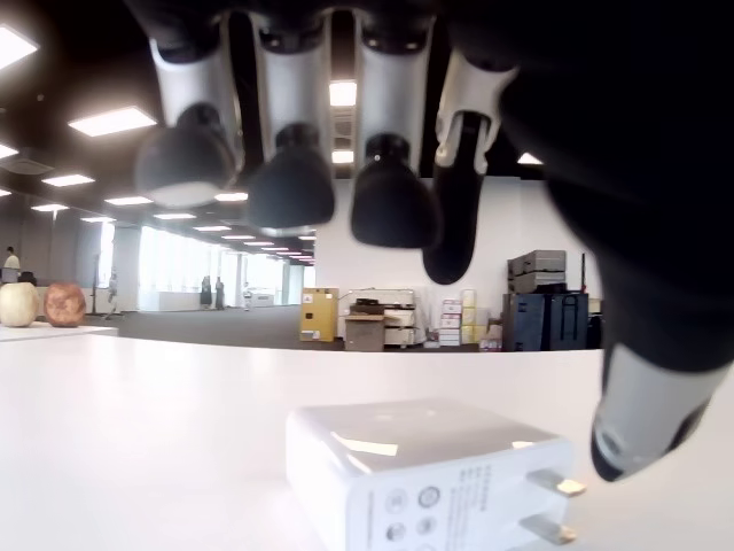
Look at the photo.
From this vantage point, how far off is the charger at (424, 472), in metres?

0.090 m

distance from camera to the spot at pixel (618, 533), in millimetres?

98 mm

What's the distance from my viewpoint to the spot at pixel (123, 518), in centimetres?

10.6 cm

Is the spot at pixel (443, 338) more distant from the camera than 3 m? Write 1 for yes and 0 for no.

1

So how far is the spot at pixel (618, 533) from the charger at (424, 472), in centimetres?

6.3 cm

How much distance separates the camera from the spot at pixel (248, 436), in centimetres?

20.2 cm

